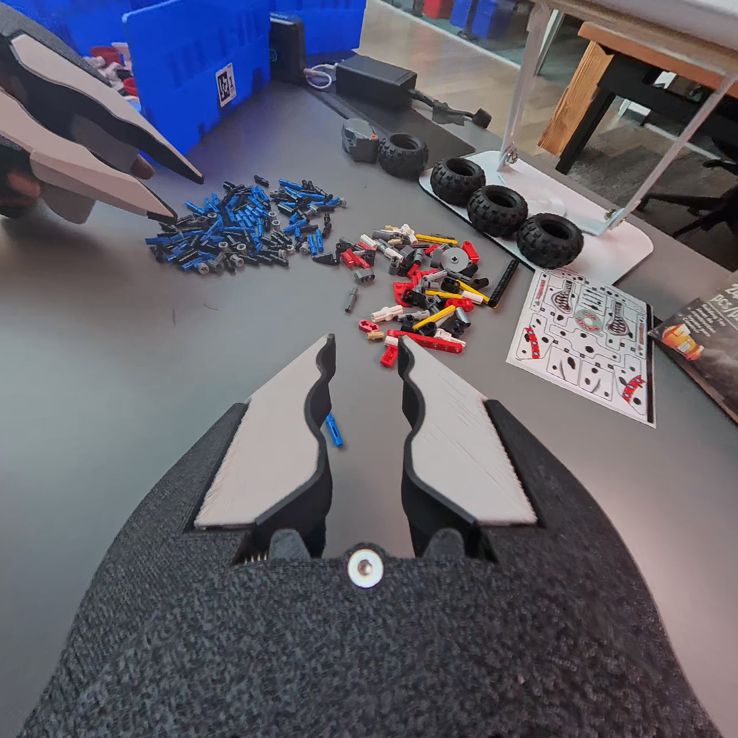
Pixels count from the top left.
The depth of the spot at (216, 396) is 0.187 metres.
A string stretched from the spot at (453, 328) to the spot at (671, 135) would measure 3.862 metres.
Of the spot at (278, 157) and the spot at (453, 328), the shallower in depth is the spot at (453, 328).
